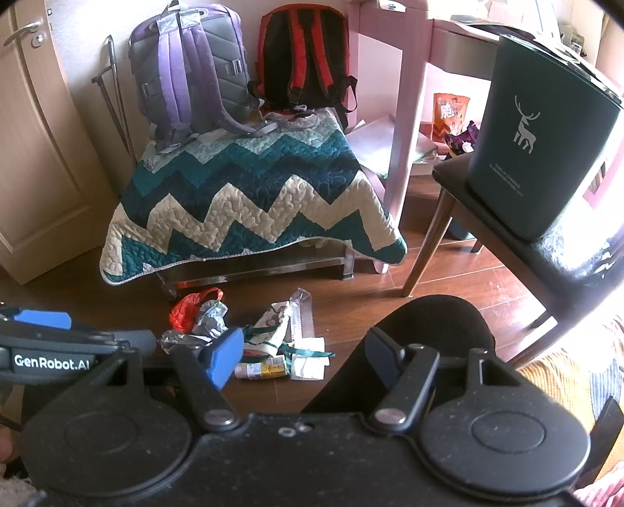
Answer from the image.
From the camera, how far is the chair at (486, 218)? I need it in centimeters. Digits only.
44.9

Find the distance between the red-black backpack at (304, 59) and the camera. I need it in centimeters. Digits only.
69.1

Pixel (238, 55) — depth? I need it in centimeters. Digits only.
60.6

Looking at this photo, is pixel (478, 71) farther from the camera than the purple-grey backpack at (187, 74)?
no

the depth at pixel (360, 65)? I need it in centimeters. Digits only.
78.5

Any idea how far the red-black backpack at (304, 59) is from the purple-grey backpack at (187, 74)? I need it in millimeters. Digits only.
340

